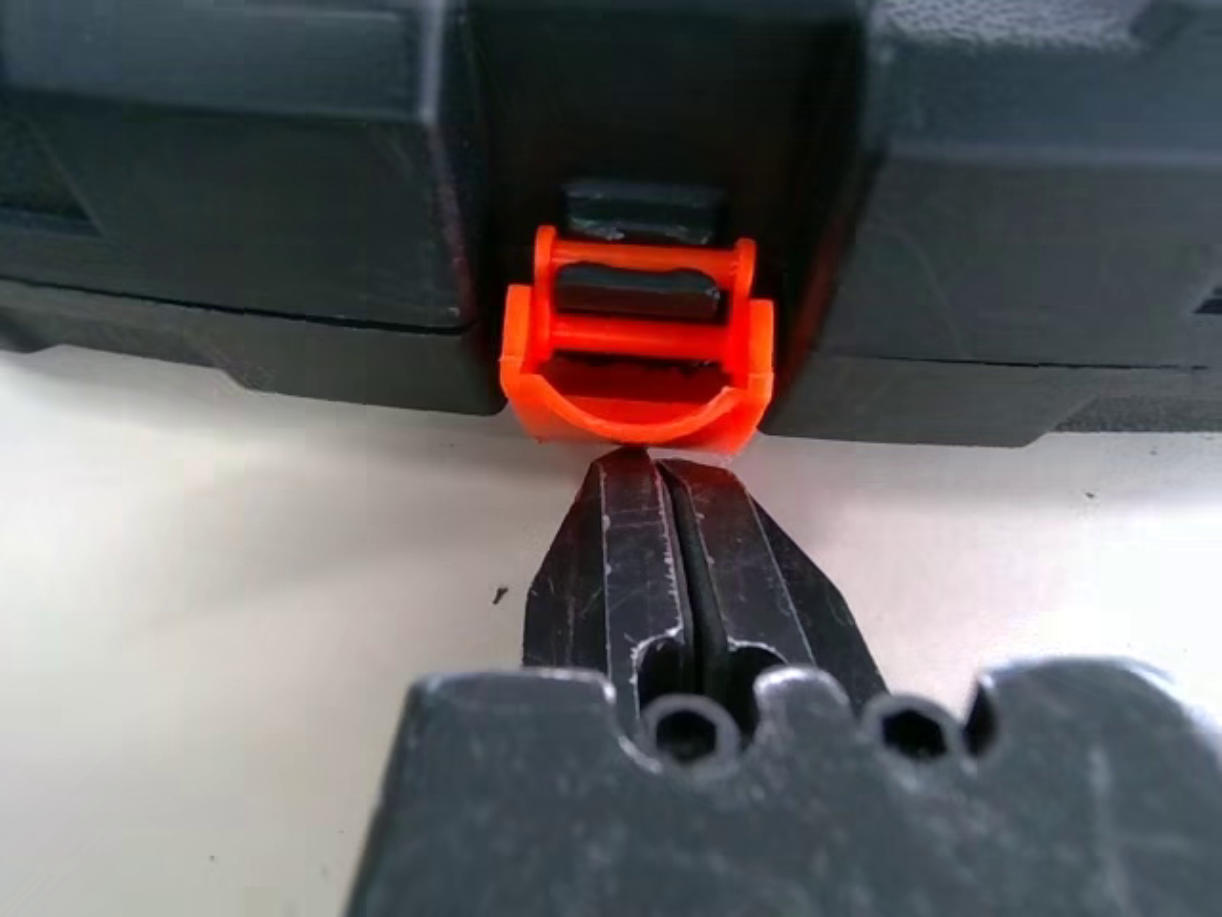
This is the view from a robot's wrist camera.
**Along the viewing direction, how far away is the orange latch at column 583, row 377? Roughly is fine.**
8 centimetres

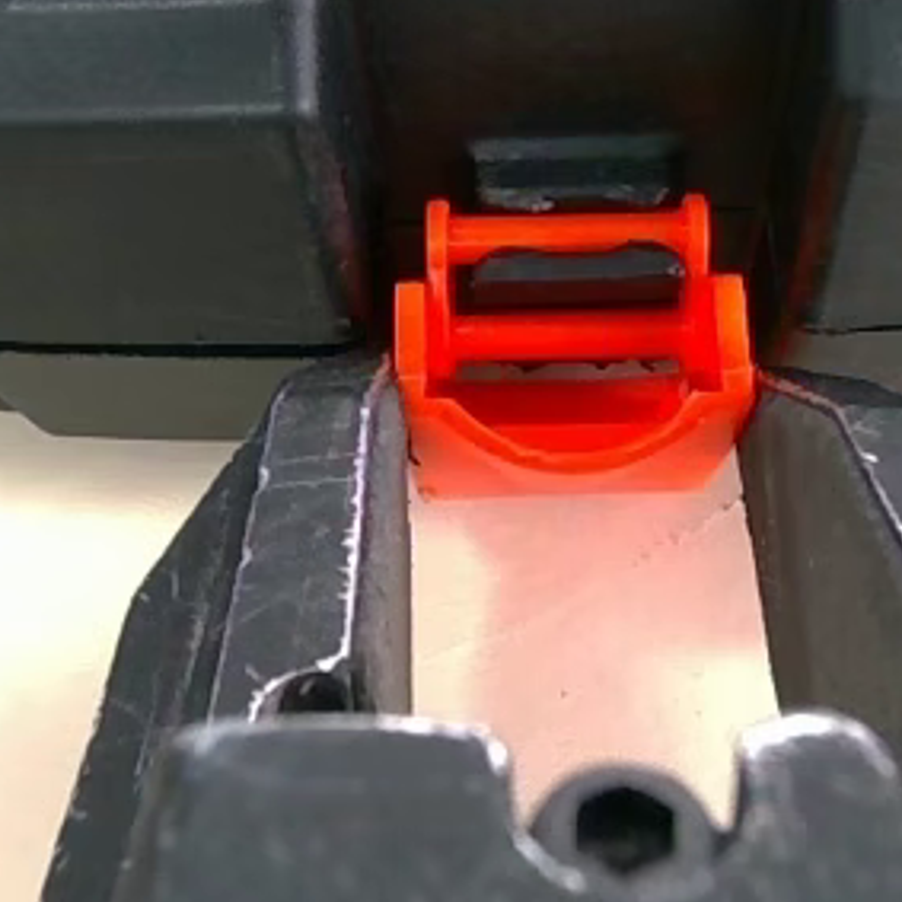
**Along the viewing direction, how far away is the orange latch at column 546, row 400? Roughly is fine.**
11 centimetres

